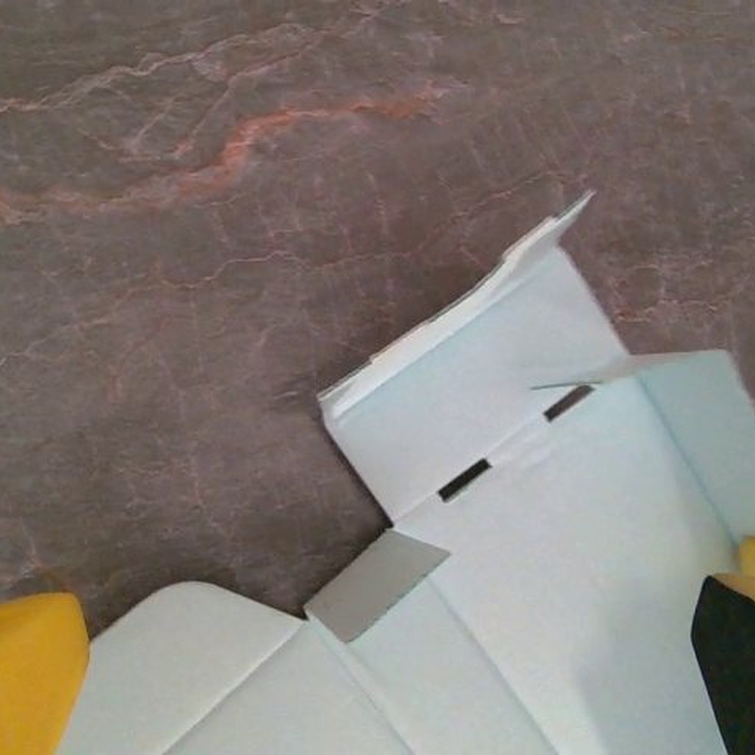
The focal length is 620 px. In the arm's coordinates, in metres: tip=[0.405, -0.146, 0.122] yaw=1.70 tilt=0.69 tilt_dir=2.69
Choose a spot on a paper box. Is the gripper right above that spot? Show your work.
Paper box: pixel (576, 535)
Going straight down, the gripper lands at: (248, 529)
Gap right in the picture ~ 0.120 m
Gap up in the picture ~ -0.009 m
Picture right, in the arm's axes = (cos(yaw), sin(yaw)) = (cos(1.70), sin(1.70)) = (-0.129, 0.992)
Picture up, in the arm's axes = (-sin(yaw), cos(yaw)) = (-0.992, -0.129)
Move = gap right * picture right + gap up * picture up = 0.120 * (-0.129, 0.992) + (-0.009) * (-0.992, -0.129) = (-0.007, 0.120) m
Target = tip + move = (0.405, -0.146) + (-0.007, 0.120) = (0.398, -0.026) m
Distance to move = sqrt((-0.007)**2 + 0.120**2) = 0.120 m
Lined up (within 0.02 m)? 0.120 >= 0.02, so no
